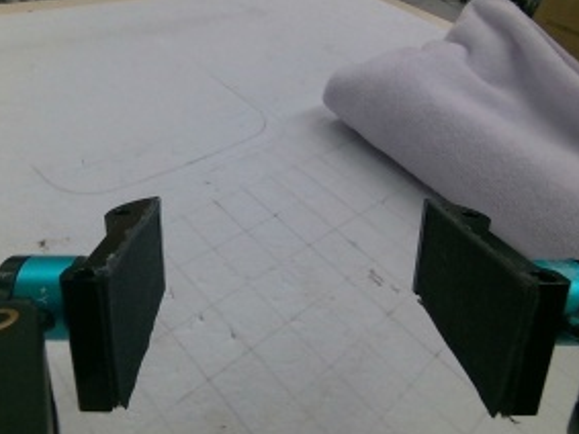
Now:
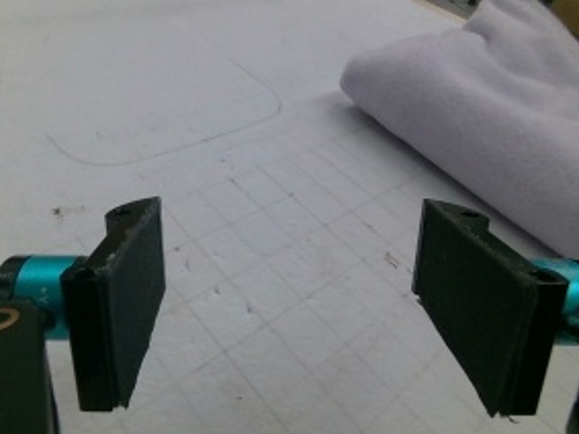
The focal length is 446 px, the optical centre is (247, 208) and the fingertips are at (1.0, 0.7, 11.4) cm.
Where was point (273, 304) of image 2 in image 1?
[257, 328]
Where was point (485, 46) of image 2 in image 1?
[466, 57]
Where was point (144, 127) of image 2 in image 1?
[129, 153]
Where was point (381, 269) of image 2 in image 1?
[365, 287]
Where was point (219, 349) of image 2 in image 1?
[203, 377]
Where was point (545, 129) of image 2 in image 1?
[520, 148]
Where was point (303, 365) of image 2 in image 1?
[287, 390]
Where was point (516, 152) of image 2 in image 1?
[490, 171]
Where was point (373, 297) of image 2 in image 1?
[357, 317]
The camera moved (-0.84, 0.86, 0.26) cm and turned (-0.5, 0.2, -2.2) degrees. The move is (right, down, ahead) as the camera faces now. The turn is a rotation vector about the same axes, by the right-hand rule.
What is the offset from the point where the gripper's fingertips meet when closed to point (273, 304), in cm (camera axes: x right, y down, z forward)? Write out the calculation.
Same point in image 1: (257, 328)
Lens distortion: small
With the camera's turn undone = (257, 328) rotated by (0.5, -0.2, 2.2) degrees = (251, 324)
Parallax in x = 251 - 273 = -22 px
Pixels from centre = 251 - 247 = 4 px
Depth = (focal length * move right - pixels from centre * move ahead) / parallax = (446 * (-0.84) - 4 * 0.26) / (-22) = (-374.64 - 1.04) / (-22) = -375.68 / (-22) = 17.1 cm
Right of the camera = (x - centre x) * depth / focal length = (273 - 247) * 17.1 / 446 = 1.0 cm
Down from the camera = (y - centre y) * depth / focal length = (304 - 208) * 17.1 / 446 = 3.7 cm
From the fingertips = (right, down, depth) - fingertips = (1.0, 3.7, 17.1) - (1.0, 0.7, 11.4) = (0.0, 3.0, 5.7) cm
Would the fingertips close on that exact spot? no
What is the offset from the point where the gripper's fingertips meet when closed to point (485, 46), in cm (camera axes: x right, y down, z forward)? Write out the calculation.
Same point in image 1: (466, 57)
Lens distortion: small
With the camera's turn undone = (466, 57) rotated by (0.5, -0.2, 2.2) degrees = (470, 61)
Parallax in x = 470 - 485 = -15 px
Pixels from centre = 470 - 247 = 223 px
Depth = (focal length * move right - pixels from centre * move ahead) / parallax = (446 * (-0.84) - 223 * 0.26) / (-15) = (-374.64 - 57.98) / (-15) = -432.62 / (-15) = 28.8 cm
Right of the camera ~ 15.5 cm
Down from the camera ~ -10.7 cm
From the fingertips = (right, down, depth) - fingertips = (15.5, -10.7, 28.8) - (1.0, 0.7, 11.4) = (14.5, -11.4, 17.4) cm
Would the fingertips close on that exact spot? no
